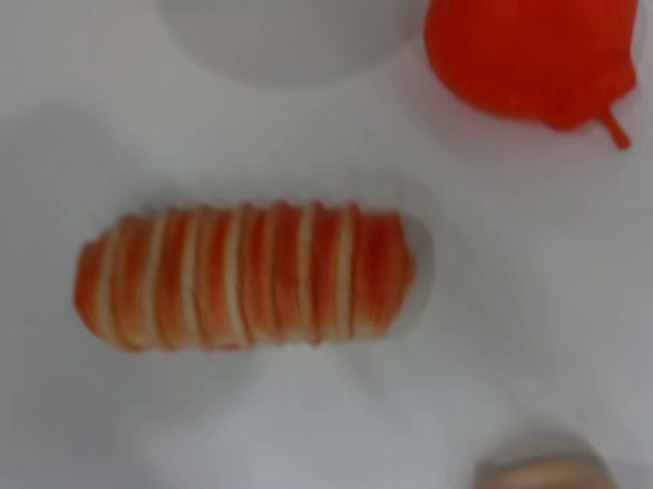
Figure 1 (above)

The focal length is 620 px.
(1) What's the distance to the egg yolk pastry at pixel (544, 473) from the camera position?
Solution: roughly 24.3 cm
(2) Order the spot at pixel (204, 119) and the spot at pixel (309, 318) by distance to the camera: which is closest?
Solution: the spot at pixel (309, 318)
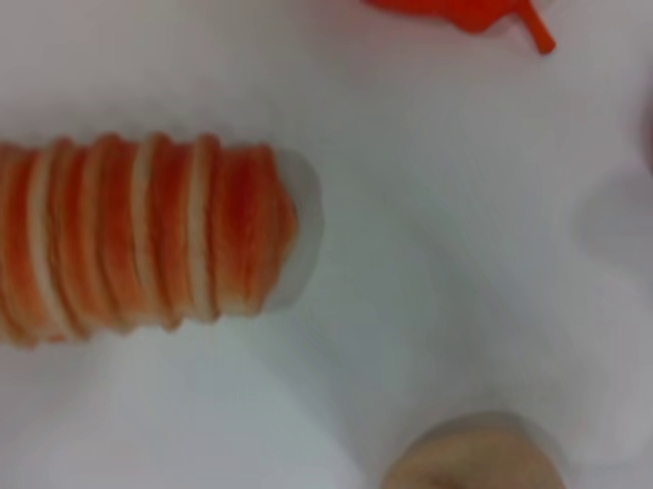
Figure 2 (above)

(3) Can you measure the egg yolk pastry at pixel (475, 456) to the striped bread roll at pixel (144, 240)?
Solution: roughly 12.1 cm
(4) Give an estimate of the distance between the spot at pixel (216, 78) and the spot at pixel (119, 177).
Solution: roughly 5.5 cm
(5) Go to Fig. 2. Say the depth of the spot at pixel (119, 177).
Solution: roughly 17.9 cm
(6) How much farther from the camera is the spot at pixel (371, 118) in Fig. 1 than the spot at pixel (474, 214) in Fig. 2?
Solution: 7.3 cm
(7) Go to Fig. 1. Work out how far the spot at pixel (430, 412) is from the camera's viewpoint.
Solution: roughly 25.6 cm
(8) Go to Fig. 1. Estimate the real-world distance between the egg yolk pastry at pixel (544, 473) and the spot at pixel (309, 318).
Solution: roughly 11.0 cm
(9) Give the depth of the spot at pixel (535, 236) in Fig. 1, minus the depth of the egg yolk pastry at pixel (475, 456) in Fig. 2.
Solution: 6.5 cm
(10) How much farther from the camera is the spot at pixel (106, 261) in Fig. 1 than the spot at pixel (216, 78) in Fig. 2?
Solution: 3.7 cm
